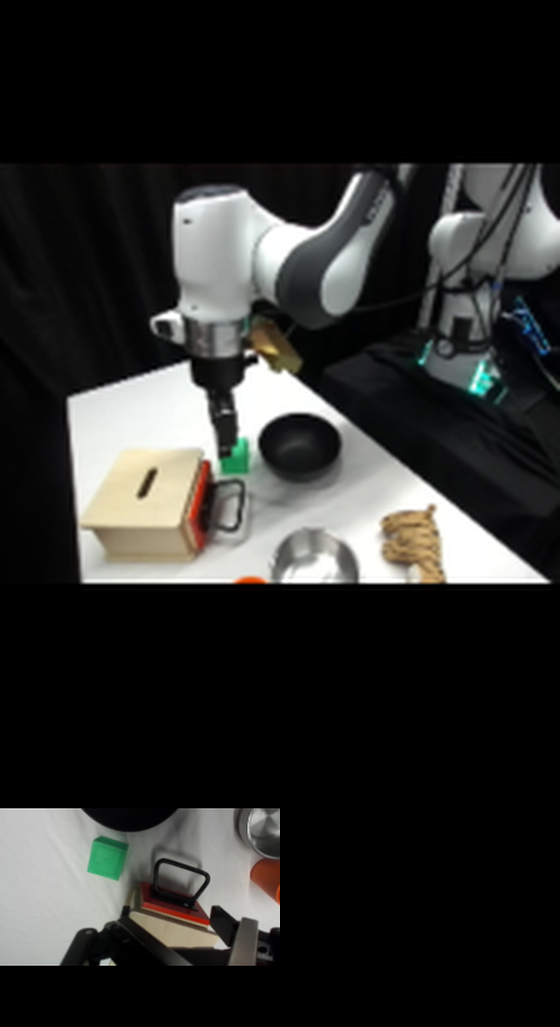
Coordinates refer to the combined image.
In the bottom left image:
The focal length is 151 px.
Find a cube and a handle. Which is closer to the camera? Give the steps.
Cube: pixel (108, 858), depth ≈ 25.1 cm
Handle: pixel (180, 880), depth ≈ 32.0 cm
Compare the depths: 25.1 < 32.0
Closer to the camera: cube
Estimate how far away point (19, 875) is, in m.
0.314
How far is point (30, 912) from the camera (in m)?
0.351
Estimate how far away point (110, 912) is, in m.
0.352
